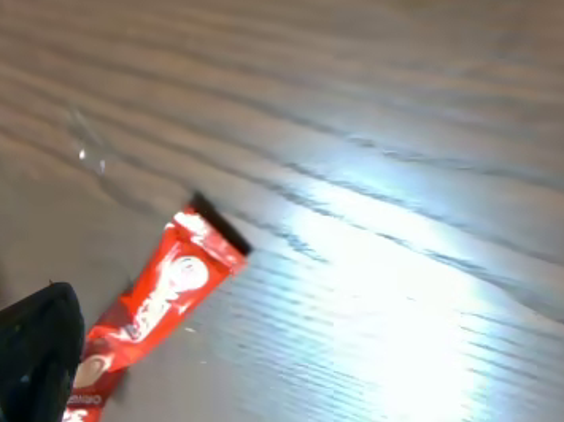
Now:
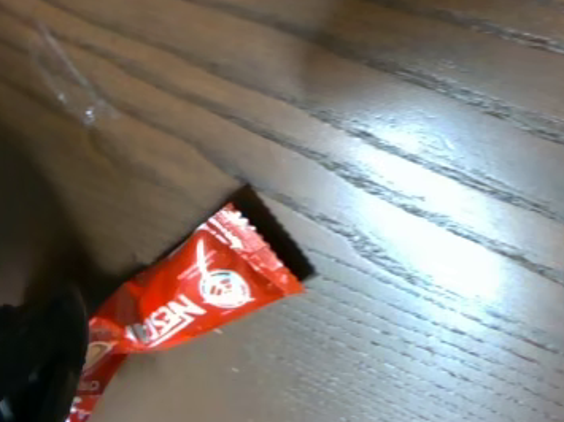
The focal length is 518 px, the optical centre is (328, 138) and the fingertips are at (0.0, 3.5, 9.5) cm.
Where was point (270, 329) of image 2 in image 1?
[228, 319]
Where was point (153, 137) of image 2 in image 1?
[149, 179]
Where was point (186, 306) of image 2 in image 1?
[163, 293]
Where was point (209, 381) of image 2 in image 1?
[184, 379]
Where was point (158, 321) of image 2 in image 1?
[143, 313]
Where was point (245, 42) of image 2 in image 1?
[218, 110]
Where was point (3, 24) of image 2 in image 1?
[42, 105]
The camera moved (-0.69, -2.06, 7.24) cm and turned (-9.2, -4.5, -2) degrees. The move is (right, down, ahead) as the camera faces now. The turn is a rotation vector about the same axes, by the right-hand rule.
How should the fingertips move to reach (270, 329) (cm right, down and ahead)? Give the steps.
In image 1: (228, 319)
Lens distortion: small
Corrected for the turn = (228, 319) rotated by (9.2, 4.5, 2) degrees = (268, 226)
Parallax in y = 226 - 329 = -103 px
Pixels from centre = 226 - 138 = 88 px
Depth = (focal length * move down - pixels from centre * move ahead) / parallax = (518 * (-2.06) - 88 * 7.24) / (-103) = (-1067.08 - 637.12) / (-103) = -1704.2 / (-103) = 16.5 cm
Right of the camera = (x - centre x) * depth / focal length = (270 - 328) * 16.5 / 518 = -1.8 cm
Down from the camera = (y - centre y) * depth / focal length = (329 - 138) * 16.5 / 518 = 6.1 cm
Offset = (right, down, depth) - fingertips = (-1.8, 6.1, 16.5) - (0.0, 3.5, 9.5) = (-1.8, 2.6, 7.0) cm
Between the fingers? no
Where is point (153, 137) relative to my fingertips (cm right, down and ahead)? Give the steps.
In image 1: (149, 179)
Lens distortion: small
Corrected for the turn = (149, 179) rotated by (9.2, 4.5, 2) degrees = (193, 90)
Parallax in y = 90 - 137 = -47 px
Pixels from centre = 90 - 138 = -48 px
Depth = (focal length * move down - pixels from centre * move ahead) / parallax = (518 * (-2.06) - (-48) * 7.24) / (-47) = (-1067.08 - (-347.52)) / (-47) = -719.56 / (-47) = 15.3 cm
Right of the camera = (x - centre x) * depth / focal length = (153 - 328) * 15.3 / 518 = -5.2 cm
Down from the camera = (y - centre y) * depth / focal length = (137 - 138) * 15.3 / 518 = 0.0 cm
Offset = (right, down, depth) - fingertips = (-5.2, 0.0, 15.3) - (0.0, 3.5, 9.5) = (-5.2, -3.5, 5.8) cm
Between the fingers? no
